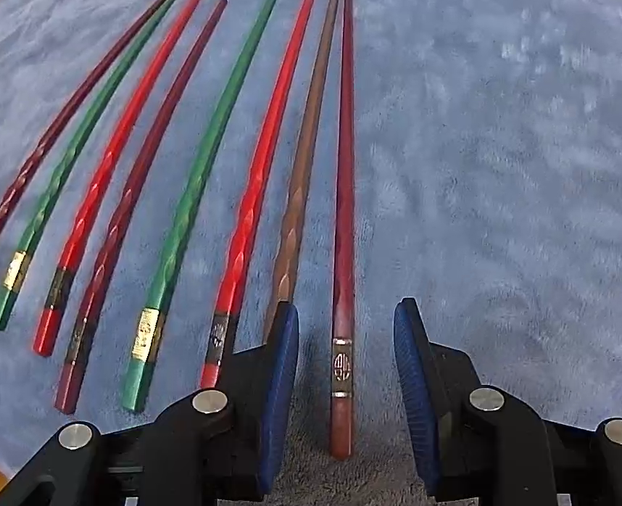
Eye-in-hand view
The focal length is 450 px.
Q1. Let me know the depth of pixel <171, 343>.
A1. I'd estimate 16.3 centimeters.

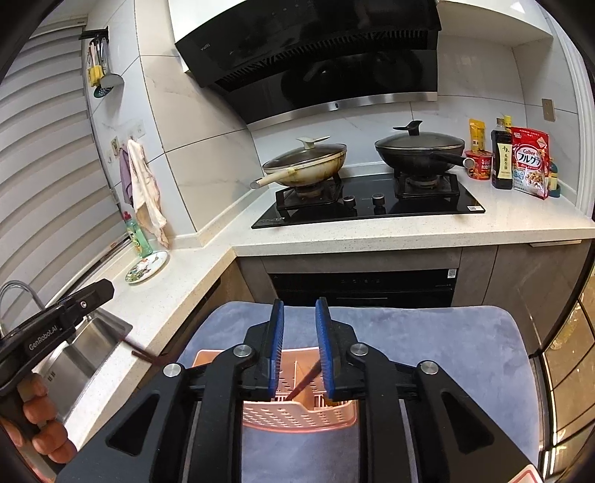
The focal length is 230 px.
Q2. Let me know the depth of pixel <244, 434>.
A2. I'd estimate 26.8 centimeters.

